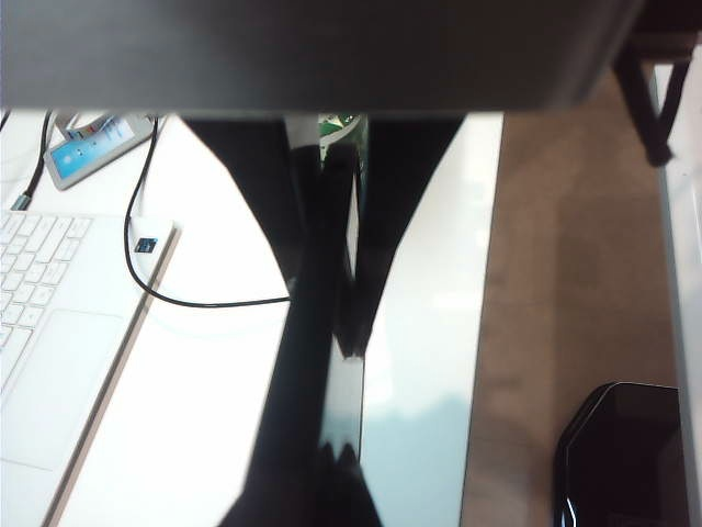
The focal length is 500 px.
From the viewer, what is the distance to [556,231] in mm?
1181

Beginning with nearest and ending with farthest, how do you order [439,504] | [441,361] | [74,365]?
[439,504] < [441,361] < [74,365]

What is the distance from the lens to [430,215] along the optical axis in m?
0.386

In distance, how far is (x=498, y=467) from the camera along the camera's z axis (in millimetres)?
962

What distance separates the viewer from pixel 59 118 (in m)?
0.528

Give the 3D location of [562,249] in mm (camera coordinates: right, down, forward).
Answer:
(466, -34, 1154)

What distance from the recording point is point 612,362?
1.016 m

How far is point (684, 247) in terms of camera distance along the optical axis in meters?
0.323

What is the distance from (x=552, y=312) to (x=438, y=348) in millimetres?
841

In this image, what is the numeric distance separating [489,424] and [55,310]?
83.3 centimetres

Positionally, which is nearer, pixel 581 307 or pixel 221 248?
pixel 221 248

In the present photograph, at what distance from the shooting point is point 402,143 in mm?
110

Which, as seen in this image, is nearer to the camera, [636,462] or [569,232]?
[636,462]

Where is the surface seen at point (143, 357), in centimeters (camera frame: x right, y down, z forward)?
(-16.2, 6.9, 37.4)

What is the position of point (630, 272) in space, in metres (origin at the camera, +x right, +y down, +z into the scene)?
(0.593, 0.018, 1.100)

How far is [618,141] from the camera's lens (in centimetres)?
127.3

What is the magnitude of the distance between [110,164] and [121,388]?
0.782 ft

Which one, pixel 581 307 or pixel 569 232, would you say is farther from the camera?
pixel 569 232

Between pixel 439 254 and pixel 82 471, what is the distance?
28.8 cm

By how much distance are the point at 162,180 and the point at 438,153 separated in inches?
16.14

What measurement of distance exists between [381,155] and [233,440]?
27.3cm

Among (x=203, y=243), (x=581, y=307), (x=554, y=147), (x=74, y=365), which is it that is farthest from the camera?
(x=554, y=147)

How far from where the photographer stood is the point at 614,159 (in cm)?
124.8
